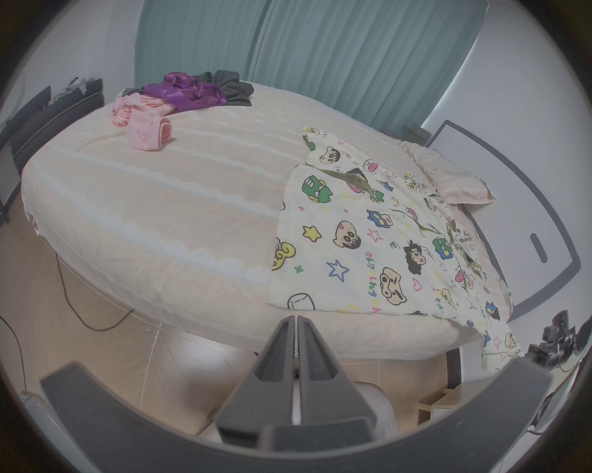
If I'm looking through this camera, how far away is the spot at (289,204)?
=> 0.19 metres
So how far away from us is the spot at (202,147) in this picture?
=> 0.22 metres
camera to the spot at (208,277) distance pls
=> 0.13 metres
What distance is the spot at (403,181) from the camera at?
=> 0.42 metres
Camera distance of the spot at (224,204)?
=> 0.17 metres
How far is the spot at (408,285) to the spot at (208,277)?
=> 0.24 metres
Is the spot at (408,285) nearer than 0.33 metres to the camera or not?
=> yep
